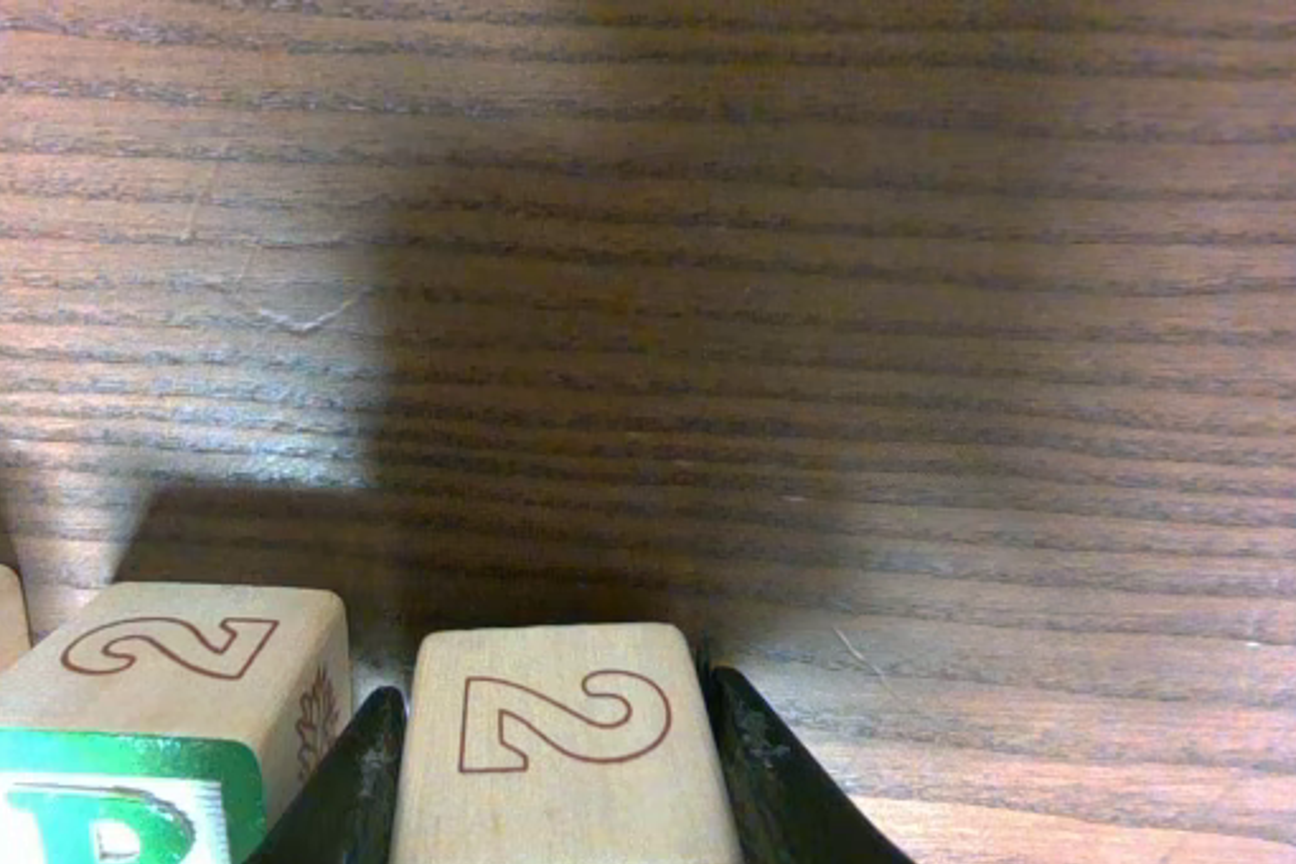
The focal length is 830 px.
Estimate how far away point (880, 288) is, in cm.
8.8
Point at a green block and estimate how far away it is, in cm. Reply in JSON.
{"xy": [102, 822], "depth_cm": 7.5}
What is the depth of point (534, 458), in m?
0.095
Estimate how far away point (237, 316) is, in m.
0.091
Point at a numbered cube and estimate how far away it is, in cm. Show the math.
Location: (560, 771)
Edge pixels: (402, 769), (717, 769)
Apparent size = 717 − 402 = 315 px
True size ≈ 2.9 cm
Distance = focal length × true size / apparent size = 830 × 2.9 / 315 = 7.6 cm
